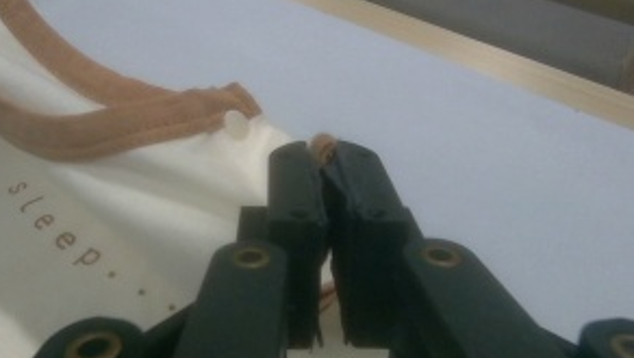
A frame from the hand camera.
pixel 376,341 camera distance (centimetres): 7.8
pixel 20,172 depth (centimetres): 21.8
closest between pixel 313,196 and pixel 92,272: pixel 313,196
